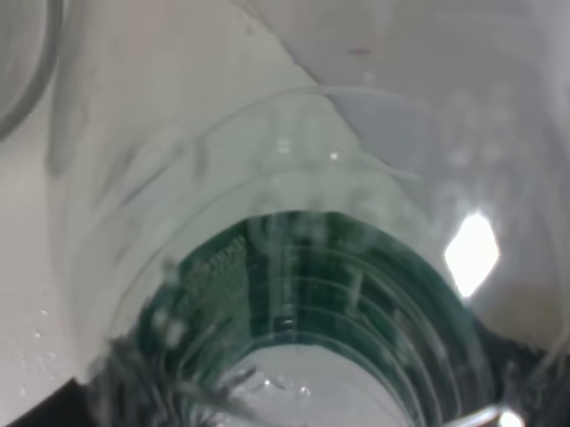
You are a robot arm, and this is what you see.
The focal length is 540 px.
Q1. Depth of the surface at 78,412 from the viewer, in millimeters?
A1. The camera is 93 mm from the surface at 78,412.

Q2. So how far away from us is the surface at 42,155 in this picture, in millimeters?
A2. It's roughly 206 mm from the lens.

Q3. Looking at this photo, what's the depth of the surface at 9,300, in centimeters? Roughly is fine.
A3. About 21 cm.

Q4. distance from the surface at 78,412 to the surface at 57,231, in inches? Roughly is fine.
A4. approx 5 in

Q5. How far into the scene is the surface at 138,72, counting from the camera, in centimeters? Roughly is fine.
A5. Looks like 23 cm.

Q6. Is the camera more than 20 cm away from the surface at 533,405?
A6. no

